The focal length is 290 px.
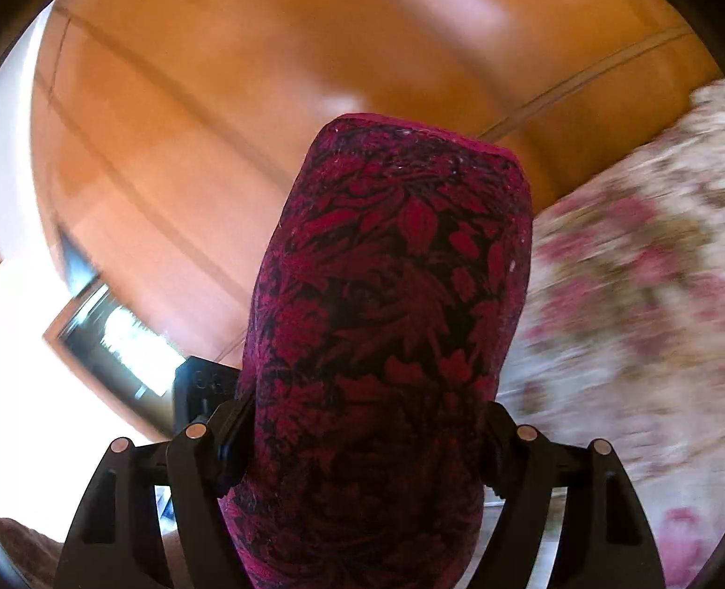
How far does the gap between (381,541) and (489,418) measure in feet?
0.165

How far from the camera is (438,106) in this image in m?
0.362

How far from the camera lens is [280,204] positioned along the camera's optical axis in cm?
55.7

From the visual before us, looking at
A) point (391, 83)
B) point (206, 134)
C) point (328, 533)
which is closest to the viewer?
point (328, 533)

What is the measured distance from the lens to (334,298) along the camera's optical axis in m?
0.078

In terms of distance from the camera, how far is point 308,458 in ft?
0.221

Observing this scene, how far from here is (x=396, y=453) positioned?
6.7cm

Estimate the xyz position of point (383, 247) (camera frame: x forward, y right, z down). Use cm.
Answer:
(8.1, 0.6, -1.3)

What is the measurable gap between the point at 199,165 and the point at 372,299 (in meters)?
0.651

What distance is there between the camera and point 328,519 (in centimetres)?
6.2

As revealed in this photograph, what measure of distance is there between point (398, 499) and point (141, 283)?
128.2 centimetres

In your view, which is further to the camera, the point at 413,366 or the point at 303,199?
the point at 303,199

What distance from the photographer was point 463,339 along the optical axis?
7.6cm

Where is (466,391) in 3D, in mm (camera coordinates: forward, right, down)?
(74, 29, 27)

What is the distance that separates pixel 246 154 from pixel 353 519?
0.597 metres

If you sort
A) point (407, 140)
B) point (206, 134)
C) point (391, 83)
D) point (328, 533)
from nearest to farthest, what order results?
point (328, 533) → point (407, 140) → point (391, 83) → point (206, 134)

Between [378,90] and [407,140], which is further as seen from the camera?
[378,90]

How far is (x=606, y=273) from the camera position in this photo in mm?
195

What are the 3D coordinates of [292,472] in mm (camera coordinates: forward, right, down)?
(68, -19, 49)

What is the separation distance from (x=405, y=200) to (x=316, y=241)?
0.030 metres

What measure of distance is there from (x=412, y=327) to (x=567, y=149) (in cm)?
47.1

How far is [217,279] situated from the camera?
2.552ft
